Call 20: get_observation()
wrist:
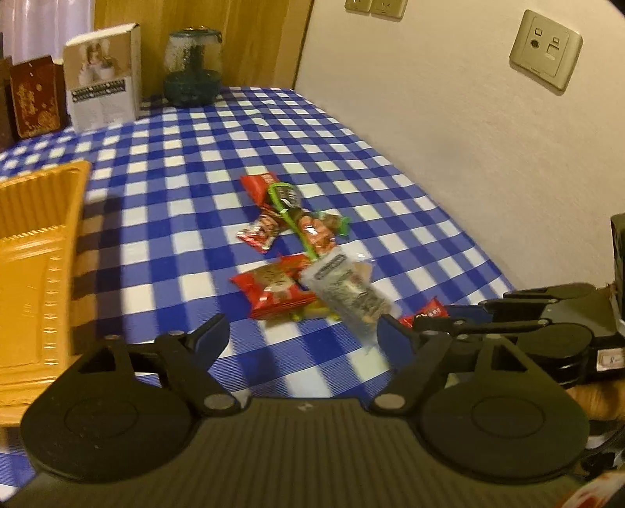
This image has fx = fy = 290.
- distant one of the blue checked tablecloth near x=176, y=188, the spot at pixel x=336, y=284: The blue checked tablecloth near x=176, y=188.
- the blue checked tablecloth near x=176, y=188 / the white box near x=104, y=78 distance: 29.0 cm.
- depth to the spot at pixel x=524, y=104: 24.5 cm.
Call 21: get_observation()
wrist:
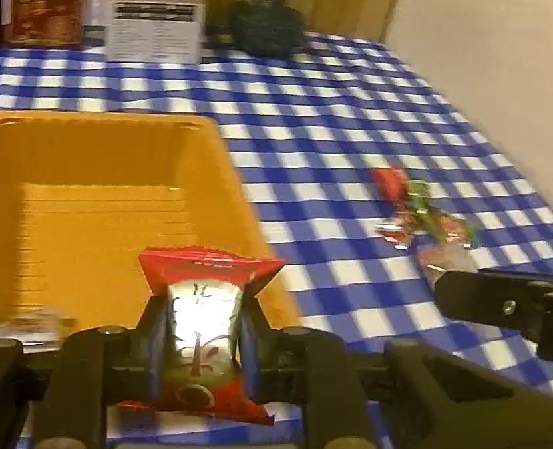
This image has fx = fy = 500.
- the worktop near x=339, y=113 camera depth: 65.3 cm.
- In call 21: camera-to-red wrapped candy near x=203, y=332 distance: 13.4 cm.
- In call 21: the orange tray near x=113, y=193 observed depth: 43.9 cm.
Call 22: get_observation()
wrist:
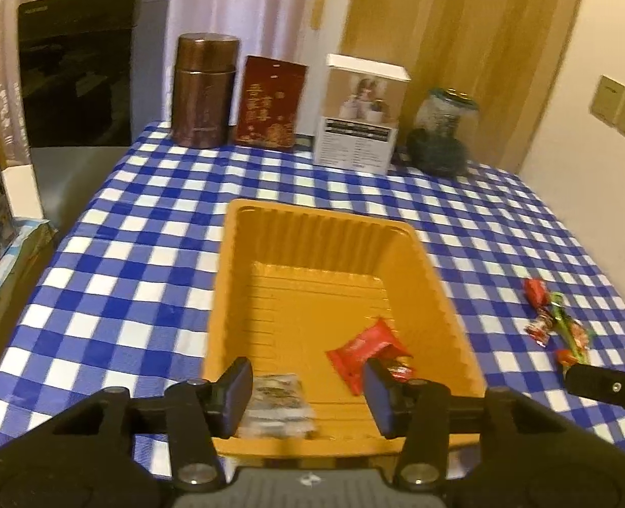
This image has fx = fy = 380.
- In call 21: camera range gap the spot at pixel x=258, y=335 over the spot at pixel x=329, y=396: 3.5 cm.
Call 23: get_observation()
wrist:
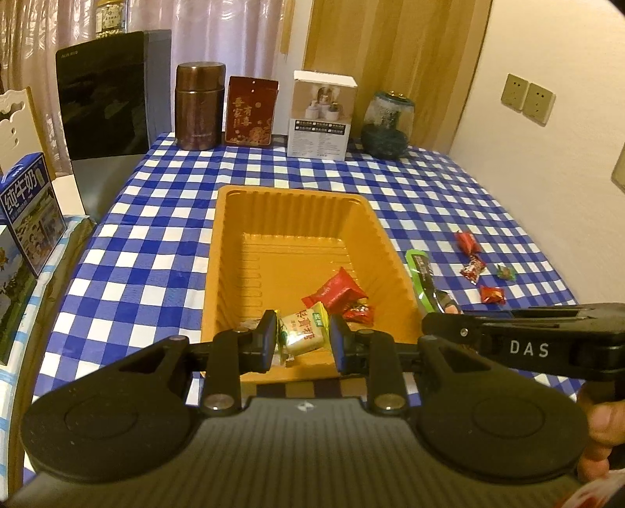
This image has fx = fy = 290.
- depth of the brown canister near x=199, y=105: 53.5 cm.
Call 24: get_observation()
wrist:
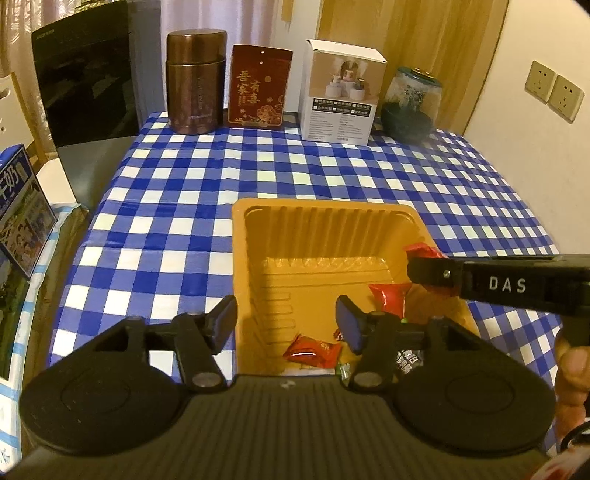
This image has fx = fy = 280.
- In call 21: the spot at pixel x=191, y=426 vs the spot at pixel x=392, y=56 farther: The spot at pixel x=392, y=56.
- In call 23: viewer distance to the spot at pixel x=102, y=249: 33.8 cm.
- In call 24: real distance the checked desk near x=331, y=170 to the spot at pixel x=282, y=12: 67.9 cm.
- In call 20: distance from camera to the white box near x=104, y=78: 34.8 cm.
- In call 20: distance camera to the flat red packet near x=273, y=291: 21.3 cm.
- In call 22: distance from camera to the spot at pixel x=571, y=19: 57.6 cm.
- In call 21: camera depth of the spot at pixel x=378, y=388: 9.6 cm.
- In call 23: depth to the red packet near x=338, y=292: 31.0 cm.
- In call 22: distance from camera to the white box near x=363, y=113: 58.6 cm.
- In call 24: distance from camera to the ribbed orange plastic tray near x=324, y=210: 28.2 cm.
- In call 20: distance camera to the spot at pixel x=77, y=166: 23.4 cm.
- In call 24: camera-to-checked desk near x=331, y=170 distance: 44.1 cm.
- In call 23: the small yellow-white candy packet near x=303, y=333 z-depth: 14.1 cm.
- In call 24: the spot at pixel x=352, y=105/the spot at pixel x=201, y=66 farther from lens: The spot at pixel x=352, y=105.
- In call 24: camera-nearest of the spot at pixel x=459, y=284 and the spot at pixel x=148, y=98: The spot at pixel x=459, y=284.
